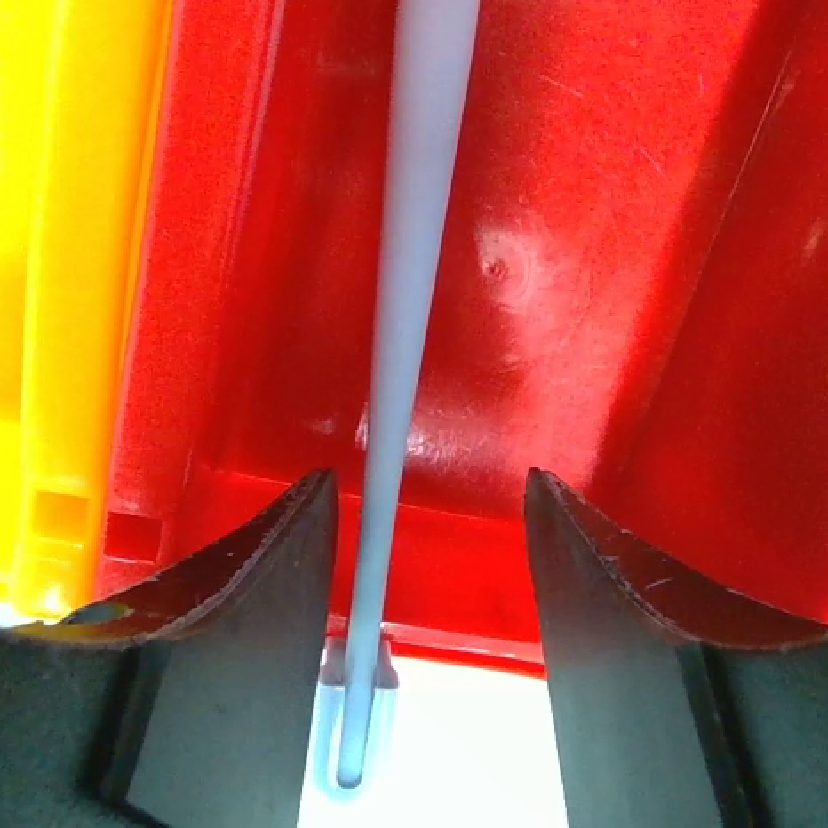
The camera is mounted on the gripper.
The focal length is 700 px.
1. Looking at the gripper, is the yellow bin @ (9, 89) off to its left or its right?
For the yellow bin @ (9, 89), it's left.
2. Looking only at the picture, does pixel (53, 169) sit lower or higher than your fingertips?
In the picture, pixel (53, 169) appears higher than the fingertips.
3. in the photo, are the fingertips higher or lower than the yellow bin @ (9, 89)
The fingertips are lower in the photo.
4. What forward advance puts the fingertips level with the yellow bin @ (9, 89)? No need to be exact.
5 centimeters more.
